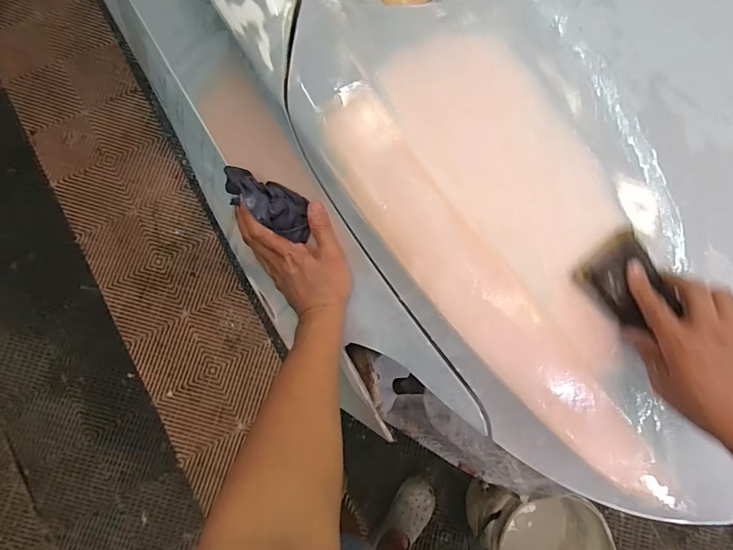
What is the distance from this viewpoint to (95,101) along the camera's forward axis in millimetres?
1312

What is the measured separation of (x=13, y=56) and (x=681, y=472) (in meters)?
1.995

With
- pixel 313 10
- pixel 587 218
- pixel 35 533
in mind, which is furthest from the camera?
pixel 35 533

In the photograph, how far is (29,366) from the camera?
46.20 inches

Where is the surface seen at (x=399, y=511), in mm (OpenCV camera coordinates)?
(99, 702, 1149)

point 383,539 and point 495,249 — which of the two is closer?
point 495,249

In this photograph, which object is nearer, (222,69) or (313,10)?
(313,10)

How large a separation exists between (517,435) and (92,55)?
169.4 cm

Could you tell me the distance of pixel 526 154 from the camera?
414 millimetres

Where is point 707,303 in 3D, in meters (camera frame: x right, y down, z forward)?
(0.321, 0.027, 0.364)

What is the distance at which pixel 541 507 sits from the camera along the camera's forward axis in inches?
43.70

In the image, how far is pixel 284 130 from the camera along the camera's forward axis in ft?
1.363

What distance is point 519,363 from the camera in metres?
0.439

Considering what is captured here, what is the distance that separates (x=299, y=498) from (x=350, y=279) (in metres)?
0.242

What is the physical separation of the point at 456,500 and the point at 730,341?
42.41 inches

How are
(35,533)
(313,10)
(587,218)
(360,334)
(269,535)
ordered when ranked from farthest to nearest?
(35,533) > (360,334) > (587,218) > (313,10) > (269,535)

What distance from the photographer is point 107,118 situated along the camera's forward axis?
1327mm

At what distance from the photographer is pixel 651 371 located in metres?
0.397

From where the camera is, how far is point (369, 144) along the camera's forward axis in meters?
0.391

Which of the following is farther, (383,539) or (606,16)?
(383,539)

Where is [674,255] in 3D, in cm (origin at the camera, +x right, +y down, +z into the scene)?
(34.4, -2.2, 43.2)

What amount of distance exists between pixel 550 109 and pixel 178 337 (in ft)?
3.988

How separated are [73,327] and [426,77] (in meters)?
1.296
